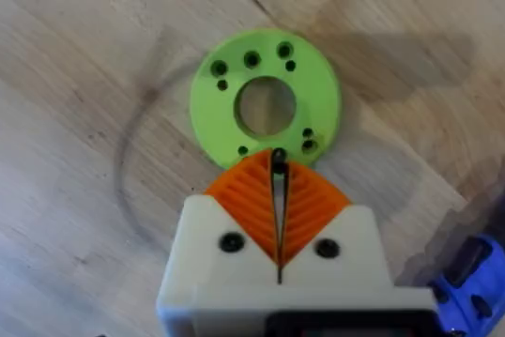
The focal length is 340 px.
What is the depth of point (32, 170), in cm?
22.6
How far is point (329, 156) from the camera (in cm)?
23.3
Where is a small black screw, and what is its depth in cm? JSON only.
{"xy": [328, 247], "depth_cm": 14.3}
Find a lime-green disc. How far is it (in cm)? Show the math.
Location: (265, 53)
Edge pixels: (190, 101), (339, 94)
Span in the image = sqrt((339 - 190)^2 + (101 - 94)^2) = 149 px
Real span ≈ 8.8 cm
Depth = focal length * real span / span in the image = 340 * 8.8 / 149 = 20.1 cm
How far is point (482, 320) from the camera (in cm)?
22.1
